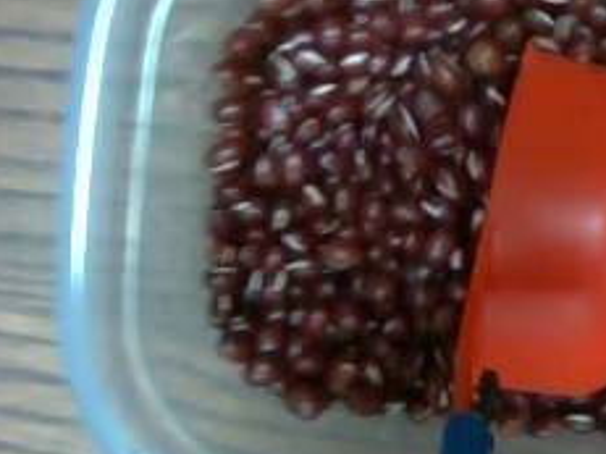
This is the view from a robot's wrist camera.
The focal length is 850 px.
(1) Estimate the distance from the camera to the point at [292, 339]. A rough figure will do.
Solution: 0.17 m
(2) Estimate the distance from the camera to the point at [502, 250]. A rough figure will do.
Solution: 0.14 m
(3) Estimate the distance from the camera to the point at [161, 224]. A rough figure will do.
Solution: 0.21 m
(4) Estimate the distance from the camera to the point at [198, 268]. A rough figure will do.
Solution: 0.21 m
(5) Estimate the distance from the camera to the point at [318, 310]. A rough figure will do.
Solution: 0.17 m
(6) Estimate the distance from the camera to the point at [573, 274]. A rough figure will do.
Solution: 0.14 m
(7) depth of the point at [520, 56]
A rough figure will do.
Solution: 0.16 m
